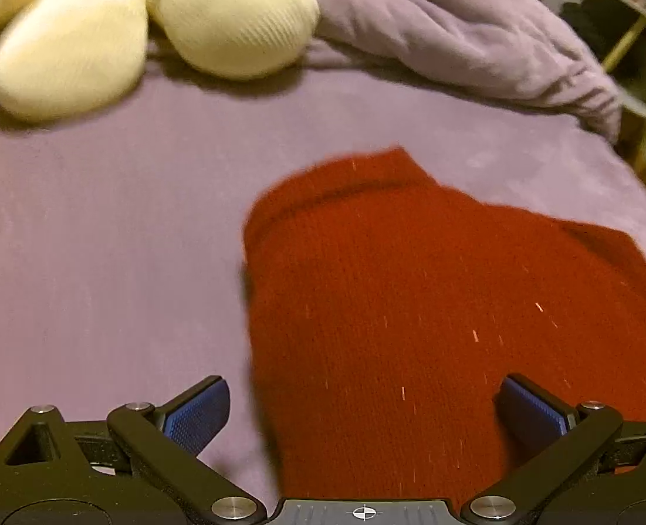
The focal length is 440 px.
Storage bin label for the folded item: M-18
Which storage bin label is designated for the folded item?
M-18
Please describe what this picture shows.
A red knitted item lies on a soft purple fabric surface in front of a black gripper with blue finger pads, with part of a pale yellow plush object visible at the top left.
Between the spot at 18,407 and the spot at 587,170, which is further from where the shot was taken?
It's the spot at 587,170.
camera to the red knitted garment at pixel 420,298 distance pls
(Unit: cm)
Somewhere near 16.8 centimetres.
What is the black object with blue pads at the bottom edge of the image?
A robotic gripper.
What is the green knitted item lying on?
The knitted item is red, not green; it lies on purple fabric.
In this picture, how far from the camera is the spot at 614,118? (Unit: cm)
The camera is 53.6 centimetres from the spot at 614,118.
